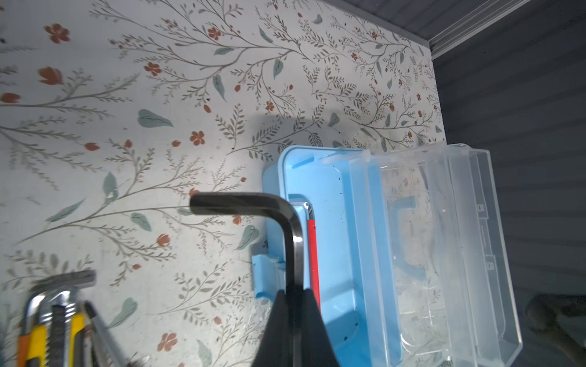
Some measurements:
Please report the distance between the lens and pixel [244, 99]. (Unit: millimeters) Roughly 275 mm from the viewpoint.
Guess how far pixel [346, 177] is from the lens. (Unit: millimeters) About 344 mm from the camera.
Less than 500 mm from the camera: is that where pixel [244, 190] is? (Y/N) Y.
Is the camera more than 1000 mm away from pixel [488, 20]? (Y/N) N.
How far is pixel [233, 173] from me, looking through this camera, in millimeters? Maybe 257 mm.
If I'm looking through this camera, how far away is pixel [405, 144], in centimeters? I'd estimate 44.8 cm.
